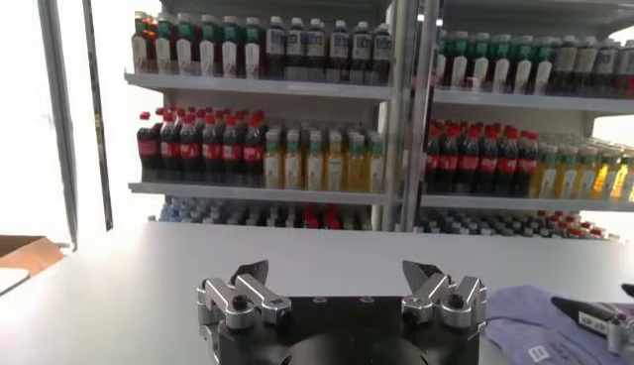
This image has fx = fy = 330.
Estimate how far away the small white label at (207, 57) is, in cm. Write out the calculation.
True span ≈ 10.7 cm
Endpoints: (207, 41), (207, 75)
Span in the image = 75 - 41 = 34 px
Distance = focal length · true span / span in the image = 330 · 10.7 / 34 = 103.9 cm
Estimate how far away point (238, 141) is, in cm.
110.5
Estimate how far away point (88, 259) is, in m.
0.45
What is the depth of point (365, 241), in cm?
56.8
